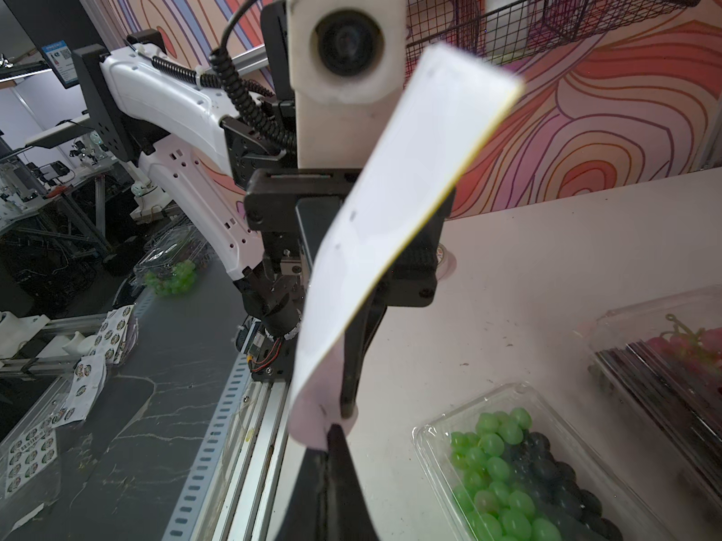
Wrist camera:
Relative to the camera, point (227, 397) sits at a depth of 18 inches.
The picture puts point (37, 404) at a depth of 21 inches.
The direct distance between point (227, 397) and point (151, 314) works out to 14 inches.
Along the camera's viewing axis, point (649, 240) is 20 inches out.
